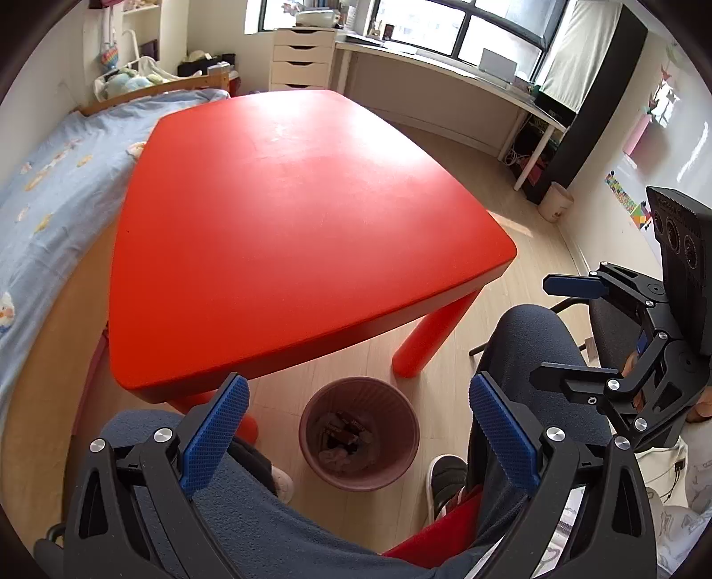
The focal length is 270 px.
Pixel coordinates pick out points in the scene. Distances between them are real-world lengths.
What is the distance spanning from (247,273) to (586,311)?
1505 millimetres

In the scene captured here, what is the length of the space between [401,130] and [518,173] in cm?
92.7

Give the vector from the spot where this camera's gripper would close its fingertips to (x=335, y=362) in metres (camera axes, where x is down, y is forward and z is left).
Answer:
(0.125, 0.578, 0.063)

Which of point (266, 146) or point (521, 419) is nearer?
point (521, 419)

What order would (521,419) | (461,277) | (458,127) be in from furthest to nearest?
(458,127)
(461,277)
(521,419)

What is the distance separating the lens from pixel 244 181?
32.3 cm

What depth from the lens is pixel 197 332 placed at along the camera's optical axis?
0.665ft

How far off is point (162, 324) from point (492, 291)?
1.03 metres

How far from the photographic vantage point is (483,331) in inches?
33.66

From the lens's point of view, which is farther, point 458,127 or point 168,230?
point 458,127

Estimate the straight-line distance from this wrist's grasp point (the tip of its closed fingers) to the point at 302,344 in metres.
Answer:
0.10

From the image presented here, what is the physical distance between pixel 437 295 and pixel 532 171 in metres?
1.81

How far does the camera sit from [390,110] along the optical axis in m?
1.69

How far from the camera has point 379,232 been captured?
305mm

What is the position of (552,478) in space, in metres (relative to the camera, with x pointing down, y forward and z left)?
(0.046, 0.047, -0.050)

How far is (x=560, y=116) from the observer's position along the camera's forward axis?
4.137ft

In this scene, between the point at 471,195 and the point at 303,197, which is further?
the point at 471,195

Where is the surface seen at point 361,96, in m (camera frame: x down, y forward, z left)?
(-1.518, 1.616, -0.013)

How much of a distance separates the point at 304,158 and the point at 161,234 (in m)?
0.24

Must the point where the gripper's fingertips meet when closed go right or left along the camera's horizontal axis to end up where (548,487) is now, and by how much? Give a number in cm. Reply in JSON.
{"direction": "right", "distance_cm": 4.8}

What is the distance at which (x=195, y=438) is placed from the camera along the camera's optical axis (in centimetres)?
6.8

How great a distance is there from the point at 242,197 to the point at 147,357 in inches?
8.67

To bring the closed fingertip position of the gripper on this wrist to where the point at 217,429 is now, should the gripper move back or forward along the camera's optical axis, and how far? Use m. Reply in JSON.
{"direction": "back", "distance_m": 0.051}

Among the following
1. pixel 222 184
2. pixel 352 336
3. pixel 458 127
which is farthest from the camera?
pixel 458 127

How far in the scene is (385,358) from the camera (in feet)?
2.42

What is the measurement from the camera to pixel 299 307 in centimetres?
23.5

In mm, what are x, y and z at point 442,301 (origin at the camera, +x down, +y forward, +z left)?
(0, 296, -93)
